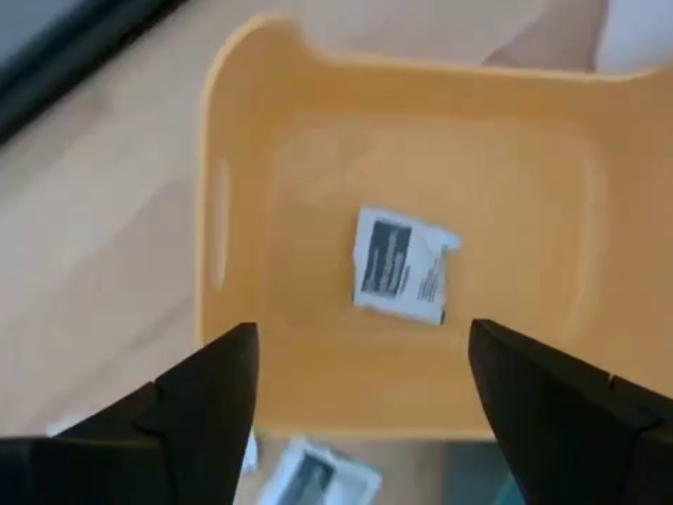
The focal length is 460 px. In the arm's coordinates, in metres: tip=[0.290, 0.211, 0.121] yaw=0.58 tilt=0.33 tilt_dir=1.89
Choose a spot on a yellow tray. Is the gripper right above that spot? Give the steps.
Yellow tray: at (286, 167)
Going straight down, the gripper lands at: (319, 287)
Error right in the picture ≈ -0.016 m
Error up in the picture ≈ 0.060 m
Picture right, in the arm's axes = (cos(yaw), sin(yaw)) = (cos(0.58), sin(0.58)) = (0.836, 0.548)
Picture up, in the arm's axes = (-sin(yaw), cos(yaw)) = (-0.548, 0.836)
Move = error right × picture right + error up × picture up = -0.016 × (0.836, 0.548) + 0.060 × (-0.548, 0.836) = (-0.046, 0.041) m
New position = tip + move = (0.290, 0.211) + (-0.046, 0.041) = (0.244, 0.252) m
Distance to move = √((-0.046)² + 0.041²) = 0.062 m
Lined up (within 0.02 m)? 0.062 ≥ 0.02, so no
